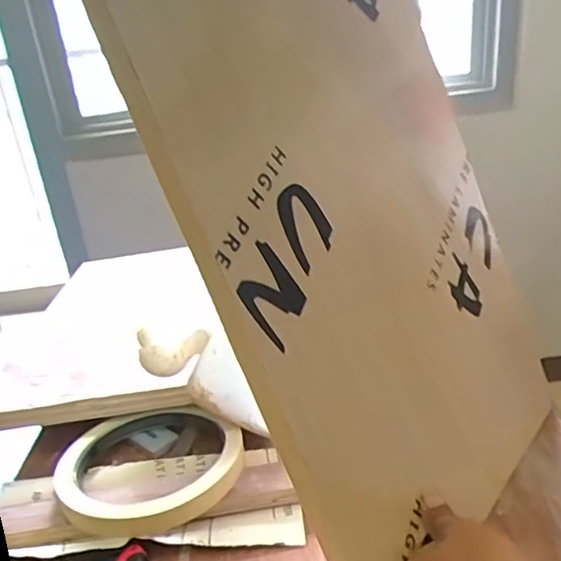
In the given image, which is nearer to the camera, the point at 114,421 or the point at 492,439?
the point at 114,421

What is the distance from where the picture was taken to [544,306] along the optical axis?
1.798 m

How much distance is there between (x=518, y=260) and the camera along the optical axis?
1.724m

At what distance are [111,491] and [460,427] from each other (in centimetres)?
154.5

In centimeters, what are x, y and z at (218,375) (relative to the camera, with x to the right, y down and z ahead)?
(-6.5, 10.0, 60.5)

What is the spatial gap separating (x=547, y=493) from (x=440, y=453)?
1.403 m

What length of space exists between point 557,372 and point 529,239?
0.493 m

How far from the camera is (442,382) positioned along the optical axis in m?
1.858

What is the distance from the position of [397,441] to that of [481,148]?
0.954 metres

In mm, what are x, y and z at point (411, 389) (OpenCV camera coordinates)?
(422, 351, 1849)

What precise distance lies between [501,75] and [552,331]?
84.1 cm

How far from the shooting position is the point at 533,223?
65.58 inches

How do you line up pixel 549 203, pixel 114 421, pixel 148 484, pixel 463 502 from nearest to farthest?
pixel 148 484 → pixel 114 421 → pixel 549 203 → pixel 463 502

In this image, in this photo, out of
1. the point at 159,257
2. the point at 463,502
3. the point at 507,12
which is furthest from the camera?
the point at 463,502

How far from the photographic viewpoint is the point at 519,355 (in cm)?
185.4

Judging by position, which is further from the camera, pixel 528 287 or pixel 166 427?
pixel 528 287

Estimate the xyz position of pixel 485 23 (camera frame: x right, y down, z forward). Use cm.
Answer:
(49.0, -61.1, 136.7)

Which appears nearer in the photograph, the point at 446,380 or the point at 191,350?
the point at 191,350

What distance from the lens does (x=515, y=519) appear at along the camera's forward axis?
519 mm

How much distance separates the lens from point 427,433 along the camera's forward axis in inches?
73.86

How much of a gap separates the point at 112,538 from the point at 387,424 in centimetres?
146.2

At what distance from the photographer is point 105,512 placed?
50.5cm

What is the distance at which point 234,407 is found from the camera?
60.2cm
